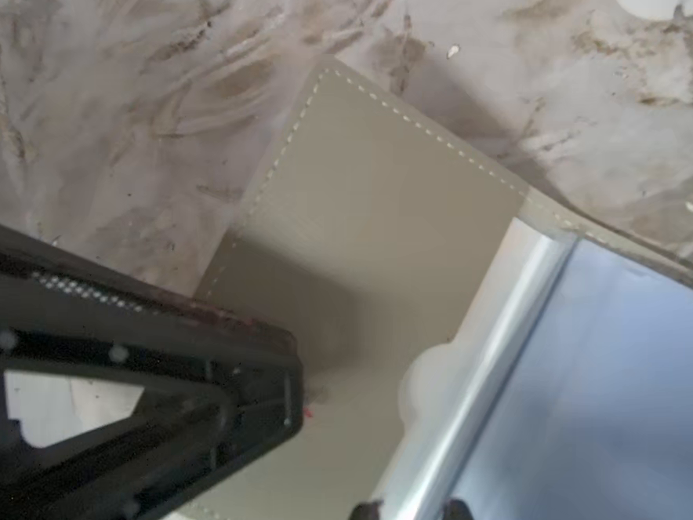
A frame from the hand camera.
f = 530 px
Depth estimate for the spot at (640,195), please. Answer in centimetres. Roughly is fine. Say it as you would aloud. twelve centimetres
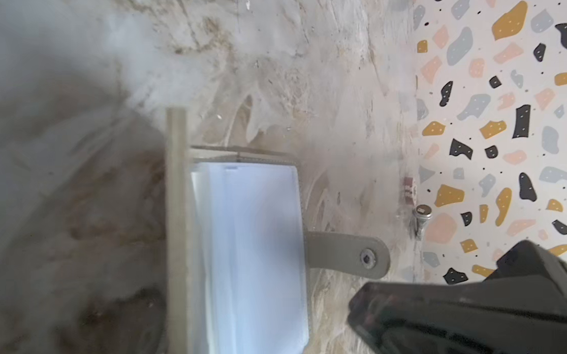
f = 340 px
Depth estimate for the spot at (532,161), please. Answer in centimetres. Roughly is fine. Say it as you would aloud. fifty-six centimetres
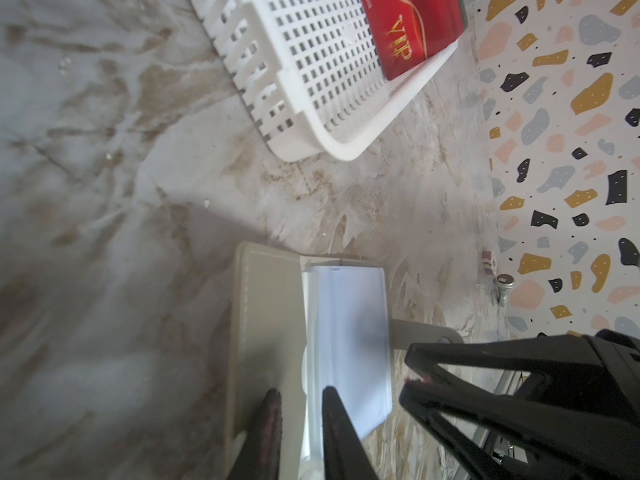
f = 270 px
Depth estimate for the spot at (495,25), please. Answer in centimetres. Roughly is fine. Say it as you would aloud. fifty-nine centimetres
